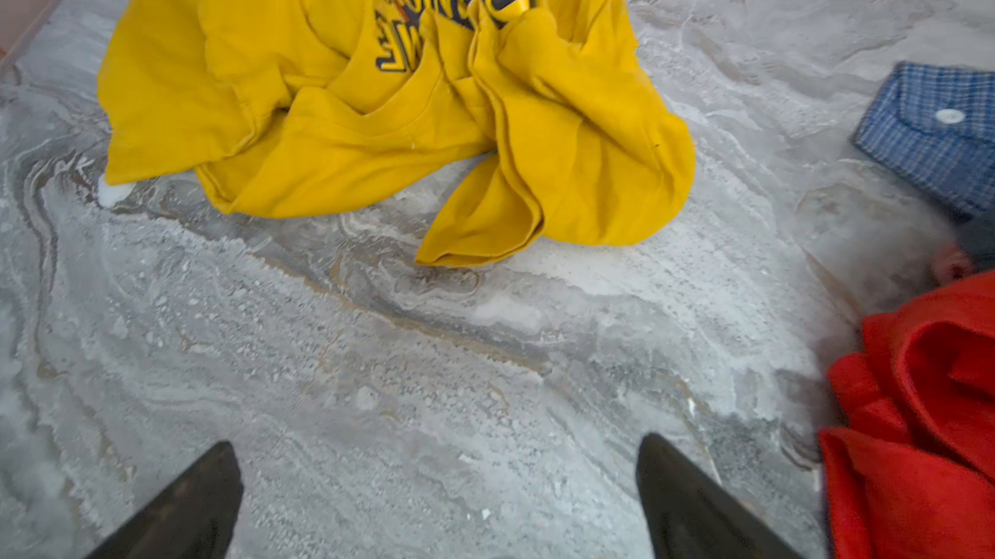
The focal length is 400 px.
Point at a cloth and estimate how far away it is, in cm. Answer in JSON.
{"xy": [348, 110], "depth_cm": 20.4}
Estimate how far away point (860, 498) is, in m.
0.175
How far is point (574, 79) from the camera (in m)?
0.193
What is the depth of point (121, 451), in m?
0.178
